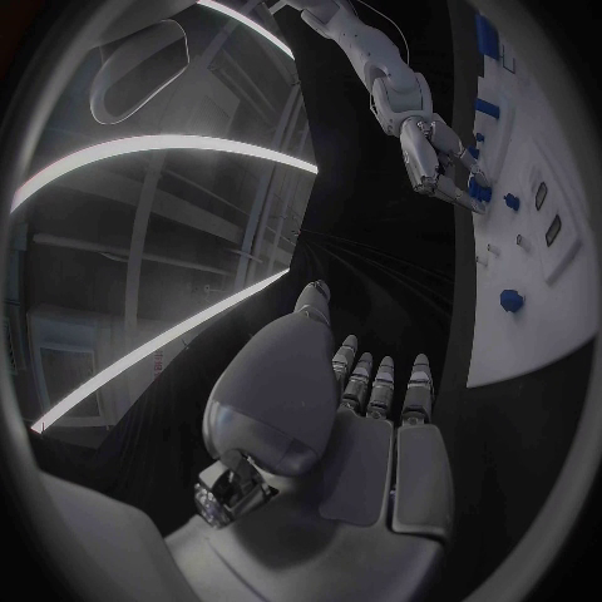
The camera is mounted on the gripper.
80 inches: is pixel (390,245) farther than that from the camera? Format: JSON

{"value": false}

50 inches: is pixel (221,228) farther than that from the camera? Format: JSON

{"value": true}

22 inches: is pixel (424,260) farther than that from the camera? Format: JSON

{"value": true}

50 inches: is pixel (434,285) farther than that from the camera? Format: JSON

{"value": false}

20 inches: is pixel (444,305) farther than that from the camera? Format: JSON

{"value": true}

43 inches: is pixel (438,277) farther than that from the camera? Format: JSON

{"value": false}

